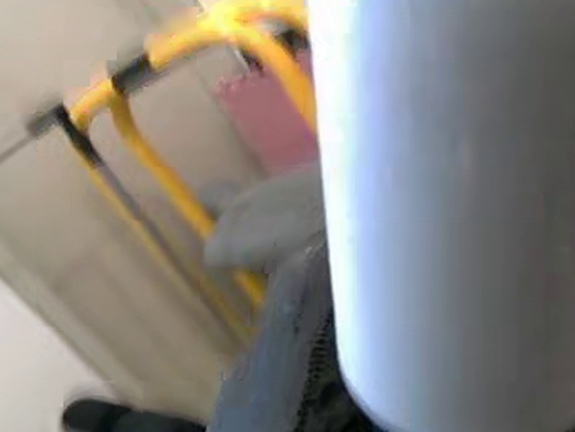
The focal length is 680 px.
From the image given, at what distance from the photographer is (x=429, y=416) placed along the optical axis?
0.06m

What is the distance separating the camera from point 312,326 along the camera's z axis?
7.0 cm

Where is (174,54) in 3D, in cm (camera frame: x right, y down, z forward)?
(-17.0, -24.6, 103.4)

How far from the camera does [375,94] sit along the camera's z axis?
0.176 ft

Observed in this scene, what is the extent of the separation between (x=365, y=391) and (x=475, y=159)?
0.081ft

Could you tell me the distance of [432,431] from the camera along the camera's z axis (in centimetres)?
6.1

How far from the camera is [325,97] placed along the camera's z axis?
6.0 centimetres

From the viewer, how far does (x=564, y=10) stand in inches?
1.75

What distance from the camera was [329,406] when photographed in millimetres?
65

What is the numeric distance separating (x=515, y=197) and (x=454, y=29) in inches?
0.56

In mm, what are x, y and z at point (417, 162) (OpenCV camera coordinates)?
(11, -4, 54)

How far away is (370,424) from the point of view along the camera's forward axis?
6.4 centimetres

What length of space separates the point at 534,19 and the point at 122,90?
114.2 cm

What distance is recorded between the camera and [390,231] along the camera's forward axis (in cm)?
5.8

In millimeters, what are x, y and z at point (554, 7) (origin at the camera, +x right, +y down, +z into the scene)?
(18, -14, 44)
